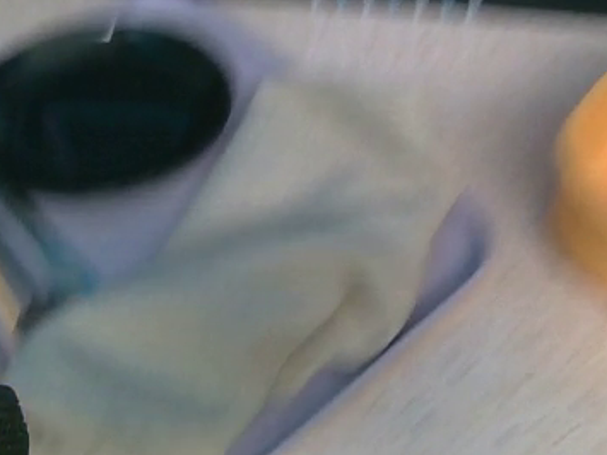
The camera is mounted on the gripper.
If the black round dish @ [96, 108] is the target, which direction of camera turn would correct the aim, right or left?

Left

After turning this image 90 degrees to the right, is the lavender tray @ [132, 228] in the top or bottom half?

Top

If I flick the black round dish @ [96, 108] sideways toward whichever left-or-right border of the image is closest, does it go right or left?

Left

